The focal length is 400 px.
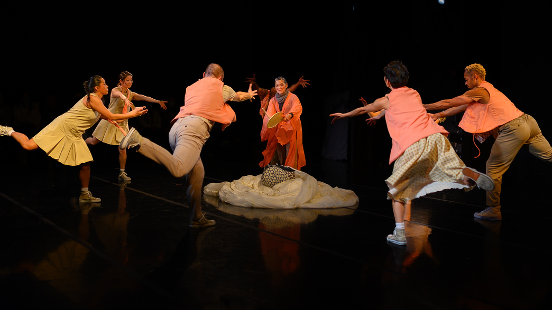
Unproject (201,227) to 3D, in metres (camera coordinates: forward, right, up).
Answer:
(3.41, -0.63, -0.61)

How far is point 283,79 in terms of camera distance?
5113 millimetres

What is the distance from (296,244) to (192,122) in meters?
1.24

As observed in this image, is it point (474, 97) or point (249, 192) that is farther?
point (249, 192)

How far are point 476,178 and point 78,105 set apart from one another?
12.8 feet

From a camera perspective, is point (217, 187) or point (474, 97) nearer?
point (474, 97)

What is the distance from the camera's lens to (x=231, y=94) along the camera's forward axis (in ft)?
11.3

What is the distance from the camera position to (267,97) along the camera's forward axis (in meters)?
5.44

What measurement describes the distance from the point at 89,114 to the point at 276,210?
2.26 meters

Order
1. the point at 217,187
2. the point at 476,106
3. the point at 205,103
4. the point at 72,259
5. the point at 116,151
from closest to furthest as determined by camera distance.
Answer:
the point at 72,259
the point at 205,103
the point at 476,106
the point at 217,187
the point at 116,151

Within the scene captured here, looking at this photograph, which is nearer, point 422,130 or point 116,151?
point 422,130

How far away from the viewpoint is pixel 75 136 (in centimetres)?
435

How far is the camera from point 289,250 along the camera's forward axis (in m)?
2.83

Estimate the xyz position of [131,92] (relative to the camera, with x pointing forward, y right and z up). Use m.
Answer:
(5.73, -2.05, 0.89)

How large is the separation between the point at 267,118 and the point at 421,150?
285 centimetres

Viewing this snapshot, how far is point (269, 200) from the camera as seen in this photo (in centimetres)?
421

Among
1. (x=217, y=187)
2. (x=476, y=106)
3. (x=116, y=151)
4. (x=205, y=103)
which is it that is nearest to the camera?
(x=205, y=103)

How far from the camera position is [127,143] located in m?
2.61

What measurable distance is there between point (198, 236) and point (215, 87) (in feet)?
3.96

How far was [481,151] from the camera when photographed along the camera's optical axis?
21.9ft

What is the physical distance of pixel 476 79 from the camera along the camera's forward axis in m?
3.85

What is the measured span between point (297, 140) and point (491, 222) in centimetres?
251

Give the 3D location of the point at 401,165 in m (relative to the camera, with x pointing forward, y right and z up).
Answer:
(2.91, 0.93, -0.07)
